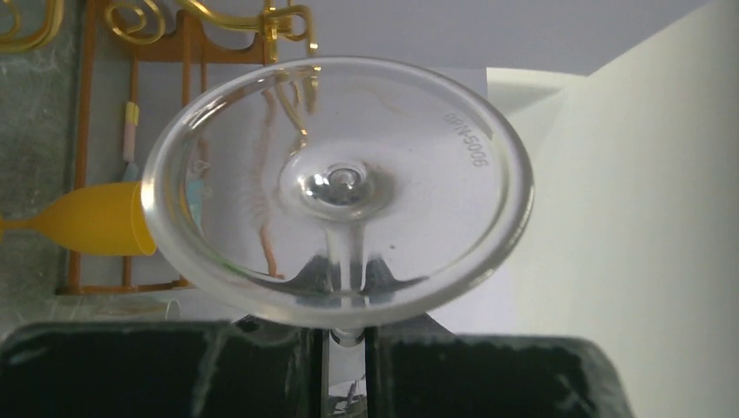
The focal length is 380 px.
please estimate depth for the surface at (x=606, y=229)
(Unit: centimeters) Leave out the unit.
111.0
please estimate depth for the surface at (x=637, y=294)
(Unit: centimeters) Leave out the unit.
110.7
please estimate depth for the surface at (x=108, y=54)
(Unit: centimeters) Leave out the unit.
67.2
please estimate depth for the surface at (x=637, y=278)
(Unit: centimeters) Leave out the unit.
111.1
